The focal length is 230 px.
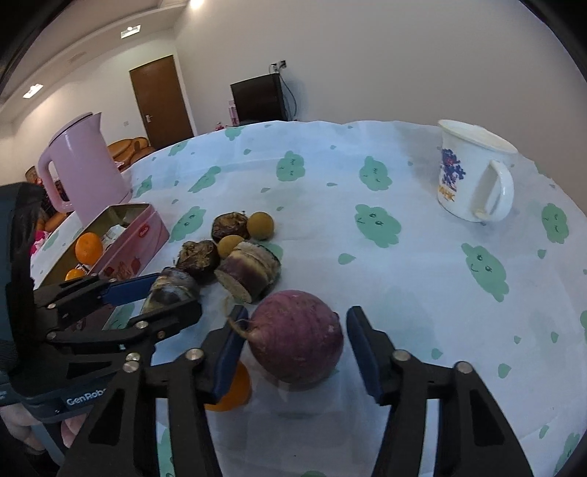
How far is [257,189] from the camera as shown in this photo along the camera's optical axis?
28.7 cm

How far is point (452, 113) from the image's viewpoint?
2.398ft

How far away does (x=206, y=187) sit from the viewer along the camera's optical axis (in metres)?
0.325

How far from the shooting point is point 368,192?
0.252 m

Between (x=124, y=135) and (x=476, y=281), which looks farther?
(x=124, y=135)

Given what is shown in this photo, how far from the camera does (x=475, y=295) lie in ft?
0.441

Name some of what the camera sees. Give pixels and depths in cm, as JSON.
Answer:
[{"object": "round reddish-purple fruit", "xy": [299, 336], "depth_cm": 9.3}]

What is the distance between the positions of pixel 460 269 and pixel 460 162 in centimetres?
10.7

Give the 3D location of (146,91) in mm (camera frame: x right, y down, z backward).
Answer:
(-2653, -2846, -2520)

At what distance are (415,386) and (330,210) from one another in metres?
0.198

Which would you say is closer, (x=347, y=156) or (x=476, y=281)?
(x=476, y=281)

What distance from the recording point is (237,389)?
0.097m

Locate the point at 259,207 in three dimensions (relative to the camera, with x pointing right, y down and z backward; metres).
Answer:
(-0.042, -0.053, -0.256)

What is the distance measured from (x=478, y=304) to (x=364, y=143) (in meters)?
0.260

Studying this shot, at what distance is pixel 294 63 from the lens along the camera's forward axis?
4.015 ft

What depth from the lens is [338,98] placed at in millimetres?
1194

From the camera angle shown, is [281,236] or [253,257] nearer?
[253,257]

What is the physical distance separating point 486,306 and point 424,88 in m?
1.176
